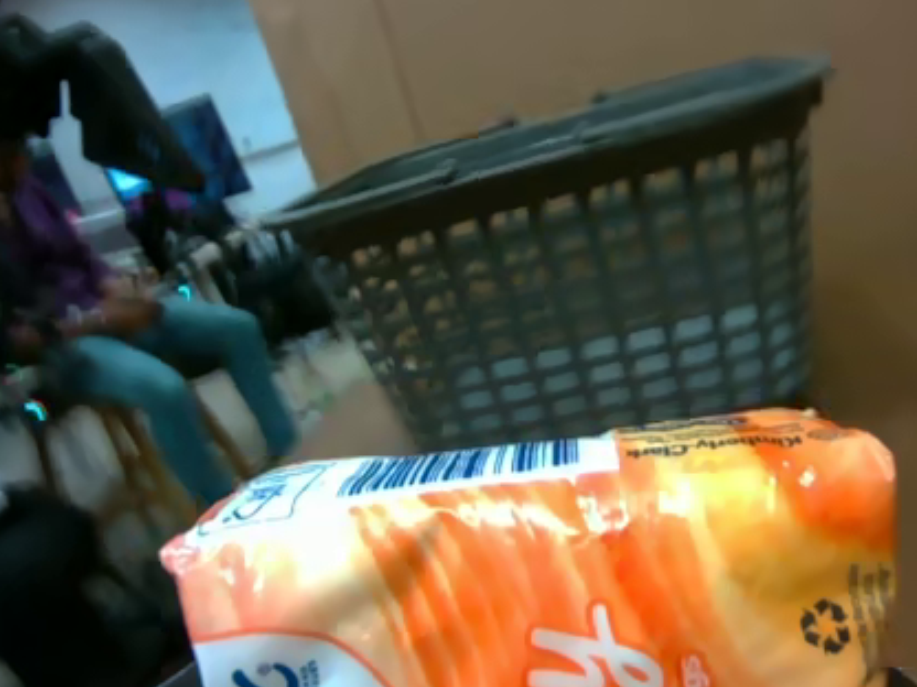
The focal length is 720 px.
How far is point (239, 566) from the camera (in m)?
0.069
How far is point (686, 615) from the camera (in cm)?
6.5
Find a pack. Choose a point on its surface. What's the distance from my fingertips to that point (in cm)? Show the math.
Where the fingertips would meet: at (540, 653), depth: about 9.5 cm
Pack: at (549, 615), depth: about 6.7 cm
Forward = object depth - fingertip depth = 6.7 - 9.5 = -2.8 cm
Right of the fingertips: about 0.1 cm
Down from the fingertips: about -1.4 cm
Distance = sqrt(forward^2 + right^2 + down^2) = sqrt((-2.8)^2 + 0.1^2 + (-1.4)^2) = 3.1 cm
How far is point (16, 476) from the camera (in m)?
0.468
